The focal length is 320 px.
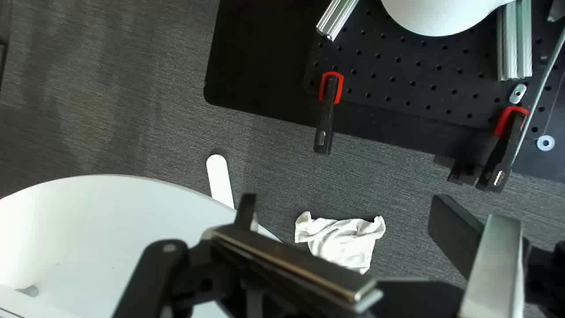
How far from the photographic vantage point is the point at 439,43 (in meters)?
0.41

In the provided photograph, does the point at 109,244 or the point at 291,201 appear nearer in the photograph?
the point at 109,244

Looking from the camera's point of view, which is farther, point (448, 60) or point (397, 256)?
point (397, 256)

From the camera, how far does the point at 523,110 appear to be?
393 mm

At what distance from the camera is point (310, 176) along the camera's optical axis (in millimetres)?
1272

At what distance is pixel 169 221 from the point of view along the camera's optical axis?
1.822ft

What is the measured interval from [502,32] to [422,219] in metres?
0.93

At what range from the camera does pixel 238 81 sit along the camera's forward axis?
0.49m

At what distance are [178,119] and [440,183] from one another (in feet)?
3.48

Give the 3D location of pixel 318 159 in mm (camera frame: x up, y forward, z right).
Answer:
(6, 1260, 131)

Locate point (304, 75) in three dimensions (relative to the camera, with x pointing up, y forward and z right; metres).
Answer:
(0.121, 0.458, 0.029)

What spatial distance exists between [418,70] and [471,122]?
95 millimetres

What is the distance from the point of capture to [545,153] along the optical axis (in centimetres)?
41.0

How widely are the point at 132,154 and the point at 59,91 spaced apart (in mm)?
442

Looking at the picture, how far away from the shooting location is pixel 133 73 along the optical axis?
1362 mm

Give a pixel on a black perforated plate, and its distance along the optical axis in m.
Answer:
(397,106), 0.432 m

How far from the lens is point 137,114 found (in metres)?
1.38

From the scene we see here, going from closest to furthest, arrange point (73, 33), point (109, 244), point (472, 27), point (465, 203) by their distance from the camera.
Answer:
point (472, 27) < point (109, 244) < point (465, 203) < point (73, 33)
